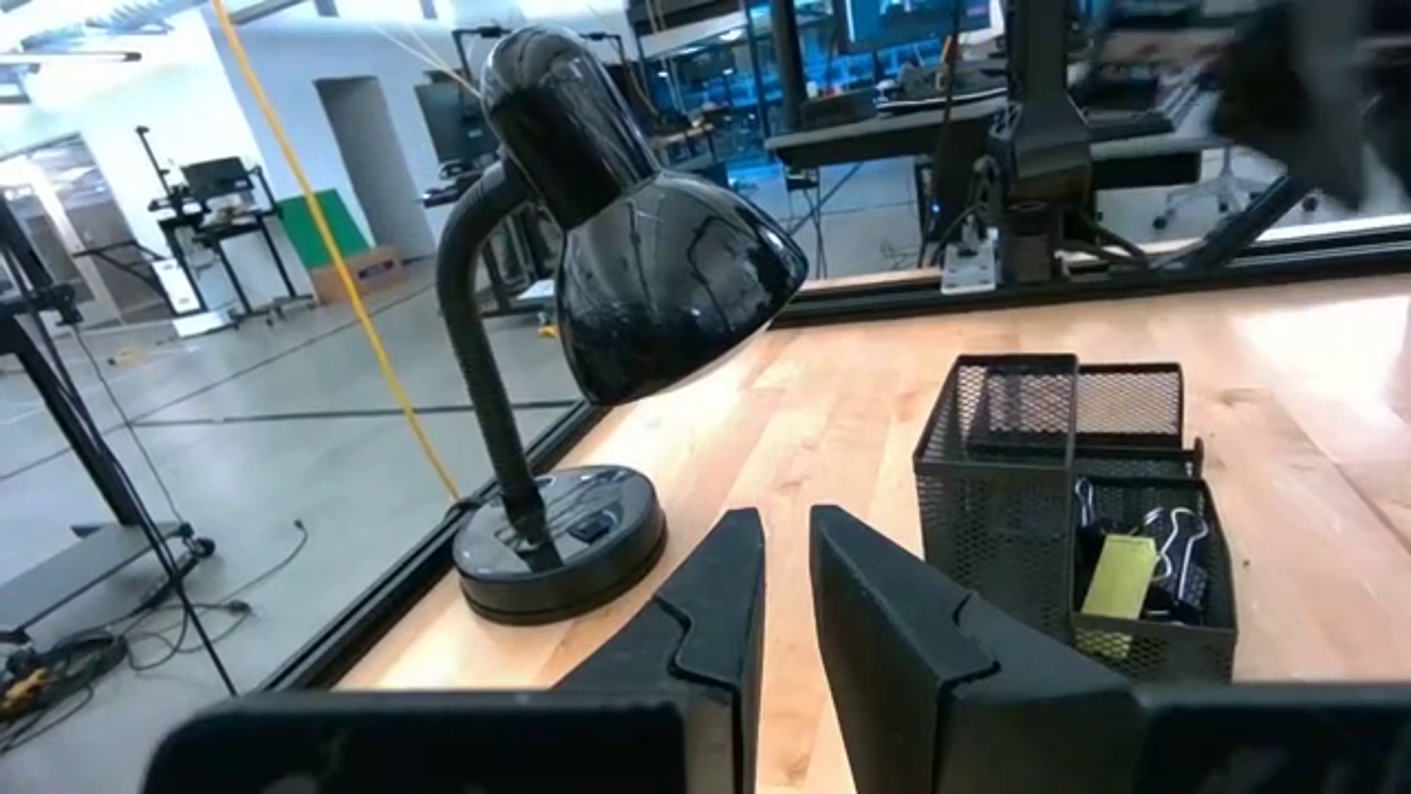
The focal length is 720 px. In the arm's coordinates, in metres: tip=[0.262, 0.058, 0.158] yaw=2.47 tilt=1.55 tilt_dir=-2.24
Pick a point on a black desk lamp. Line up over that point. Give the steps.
Black desk lamp: pixel (684, 267)
Where the gripper would land: below the picture
Offset right in the picture ≈ -0.022 m
Offset up in the picture ≈ 0.220 m
Picture right, in the arm's axes = (cos(yaw), sin(yaw)) = (cos(2.47), sin(2.47)) = (-0.783, 0.622)
Picture up, in the arm's axes = (-sin(yaw), cos(yaw)) = (-0.622, -0.783)
Move = offset right × picture right + offset up × picture up = -0.022 × (-0.783, 0.622) + 0.220 × (-0.622, -0.783) = (-0.120, -0.186) m
Target = tip + move = (0.262, 0.058) + (-0.120, -0.186) = (0.142, -0.128) m
Length of the move = √((-0.120)² + (-0.186)²) = 0.221 m
Lined up before moving (within 0.02 m)? 0.221 ≥ 0.02, so no
